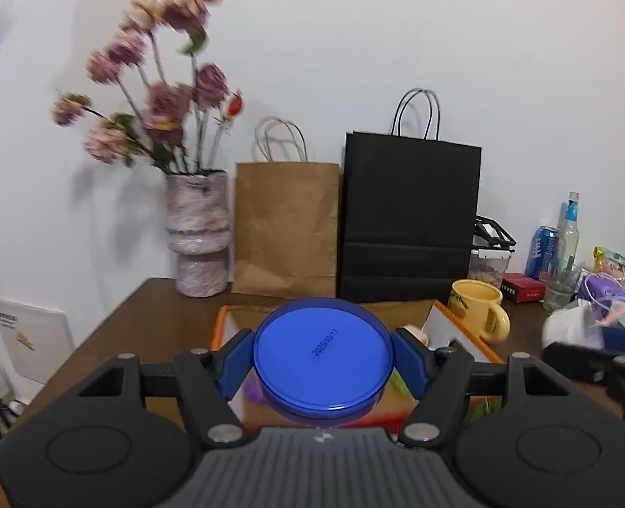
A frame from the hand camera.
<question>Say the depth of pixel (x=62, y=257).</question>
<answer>about 73.3 cm</answer>
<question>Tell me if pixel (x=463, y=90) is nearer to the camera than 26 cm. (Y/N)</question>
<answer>N</answer>
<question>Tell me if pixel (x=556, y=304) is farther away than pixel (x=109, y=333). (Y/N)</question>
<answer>Y</answer>
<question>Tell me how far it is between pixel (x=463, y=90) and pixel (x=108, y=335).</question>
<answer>about 84.0 cm</answer>
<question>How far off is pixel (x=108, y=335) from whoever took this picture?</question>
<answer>about 47.1 cm</answer>
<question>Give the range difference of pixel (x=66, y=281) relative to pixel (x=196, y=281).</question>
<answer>about 12.4 cm</answer>
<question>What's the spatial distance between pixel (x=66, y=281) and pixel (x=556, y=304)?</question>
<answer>about 124.2 cm</answer>
